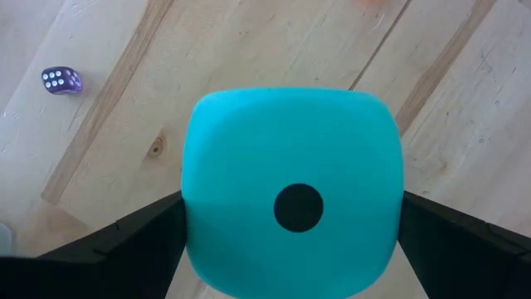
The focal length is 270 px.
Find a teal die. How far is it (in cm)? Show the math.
Location: (292, 187)
Endpoints: (182, 193), (402, 193)
Size in the image = 402 − 182 = 220 px
Actual size ≈ 7.7 cm
Depth = focal length × actual size ÷ size in the image = 270 × 7.7 ÷ 220 = 9.4 cm
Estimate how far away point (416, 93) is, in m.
0.17
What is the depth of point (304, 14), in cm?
16.1
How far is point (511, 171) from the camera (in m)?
0.17
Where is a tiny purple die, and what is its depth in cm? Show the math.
Location: (61, 79)
Endpoints: (61, 66), (62, 93)
Size in the image = √((62 − 61)² + (93 − 66)²) = 27 px
Actual size ≈ 1.5 cm
Depth = focal length × actual size ÷ size in the image = 270 × 1.5 ÷ 27 = 15.0 cm
